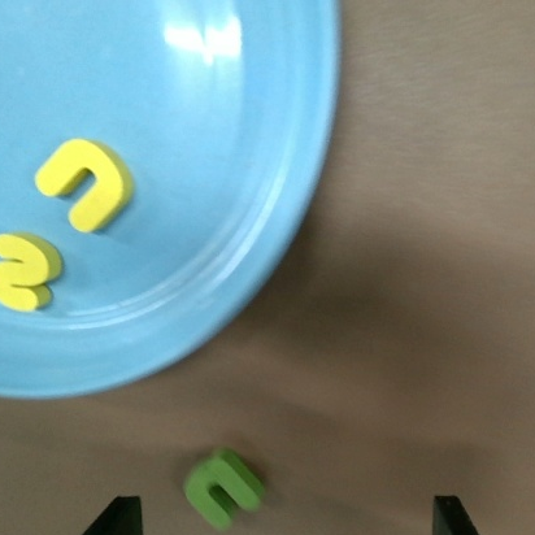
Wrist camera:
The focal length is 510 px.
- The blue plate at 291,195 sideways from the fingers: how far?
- Right: 3 millimeters
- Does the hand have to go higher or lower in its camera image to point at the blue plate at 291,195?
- Up
